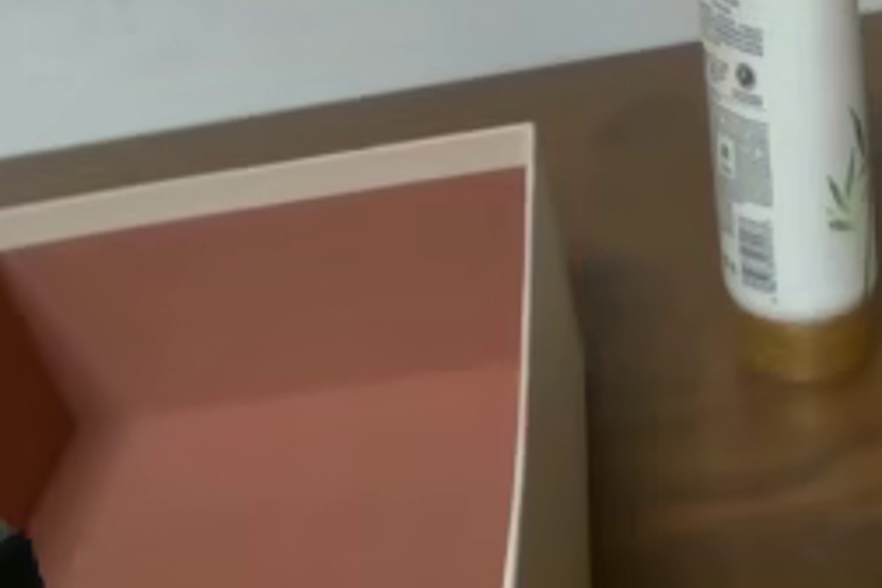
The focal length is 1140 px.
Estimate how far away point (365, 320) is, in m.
0.388
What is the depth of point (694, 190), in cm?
48.2
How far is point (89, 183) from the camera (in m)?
0.592
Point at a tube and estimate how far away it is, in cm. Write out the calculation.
Pixel: (789, 131)
Edges: (701, 28), (854, 16)
Apparent span = sqrt((854 - 701)^2 + (28 - 16)^2) = 153 px
Physical span: about 4.4 cm
Depth = focal length * physical span / apparent span = 1140 * 4.4 / 153 = 32.8 cm
